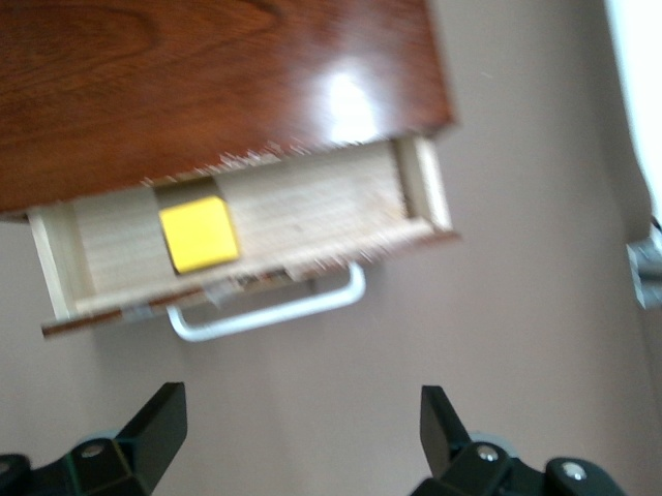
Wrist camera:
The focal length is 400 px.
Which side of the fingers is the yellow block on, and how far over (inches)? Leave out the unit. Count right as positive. -3.8
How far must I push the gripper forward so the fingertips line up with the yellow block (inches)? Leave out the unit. 6.5
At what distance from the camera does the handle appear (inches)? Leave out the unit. 13.5
